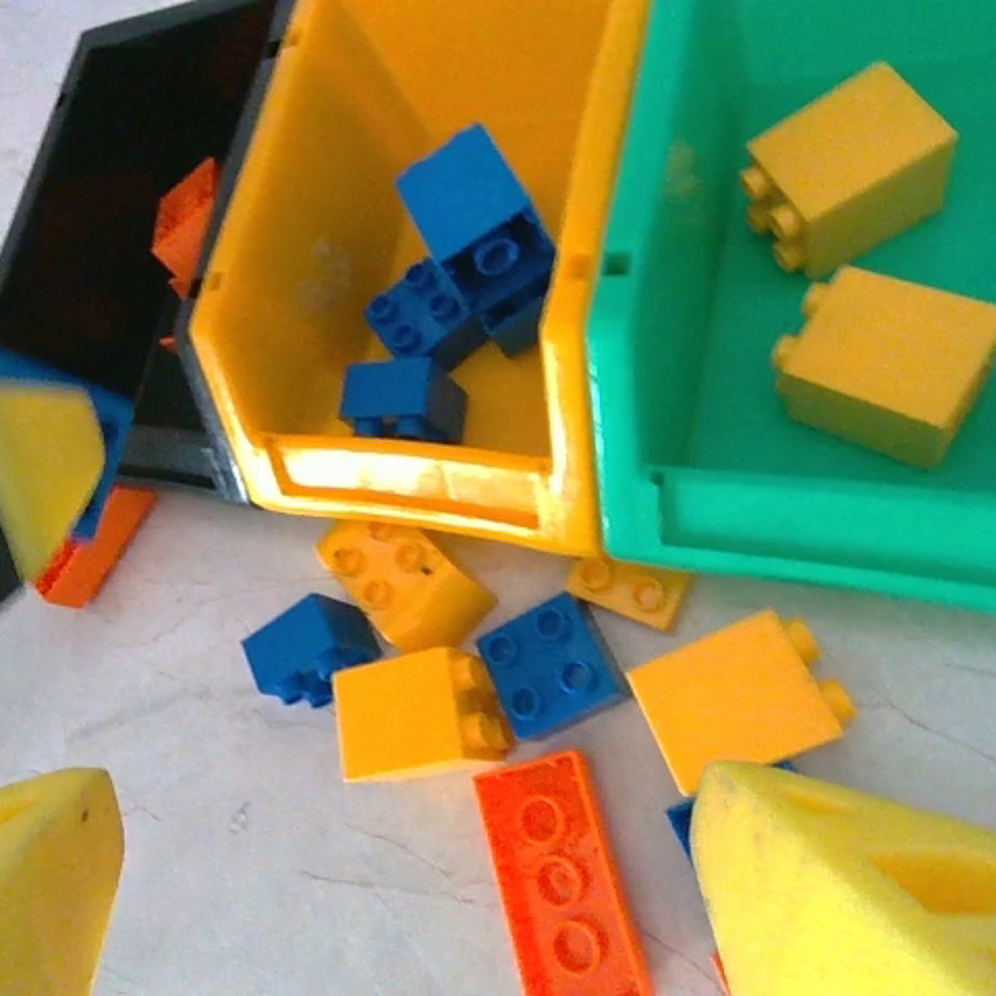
Q1. From the camera's view, to catch the yellow brick located at column 849, row 171 before it topples sideways into the blue brick located at column 550, row 662, put the support on its right or left side?
A1. left

Q2. In a horizontally flipped copy of this photo, is the blue brick located at column 550, row 662 to the right or left of the yellow brick located at column 849, row 171?
A2. right

